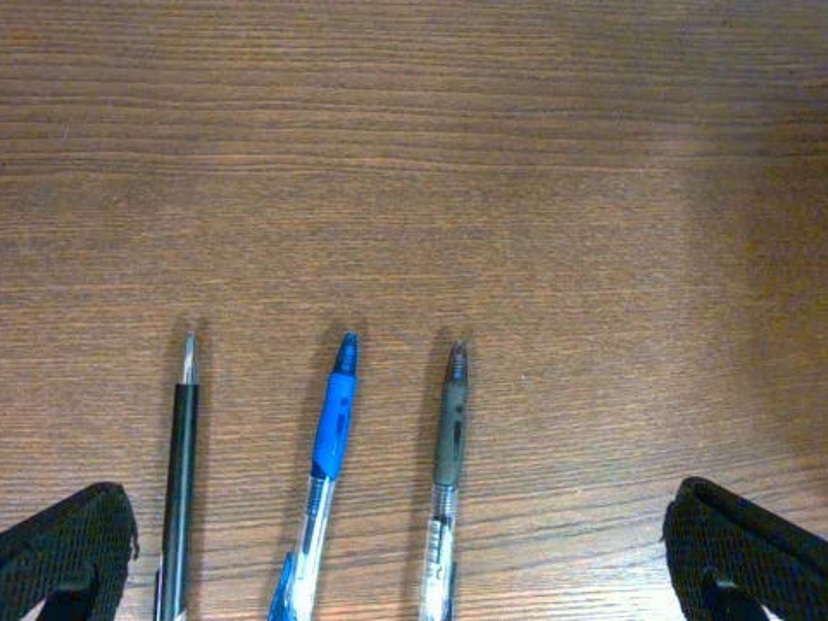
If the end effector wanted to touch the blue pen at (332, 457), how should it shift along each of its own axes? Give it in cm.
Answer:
The TCP reaches the blue pen at (332, 457) after a tool-frame translation of 2.8 centimeters to the left, 7.4 centimeters down and 9.9 centimeters forward.
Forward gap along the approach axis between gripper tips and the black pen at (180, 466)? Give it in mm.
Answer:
96 millimeters from the fingertips.
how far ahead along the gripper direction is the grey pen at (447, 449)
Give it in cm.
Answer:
About 10.5 centimeters along the axis.
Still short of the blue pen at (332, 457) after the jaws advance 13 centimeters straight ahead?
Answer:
no
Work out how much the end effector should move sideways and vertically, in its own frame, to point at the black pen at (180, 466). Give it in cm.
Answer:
To center the black pen at (180, 466) on the tool axis, the gripper moves 8.6 centimeters to the left and 7.6 centimeters down.
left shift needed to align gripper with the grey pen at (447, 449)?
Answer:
no
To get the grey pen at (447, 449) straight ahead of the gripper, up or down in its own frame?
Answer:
In the gripper frame, the vertical direction toward the grey pen at (447, 449) is down.
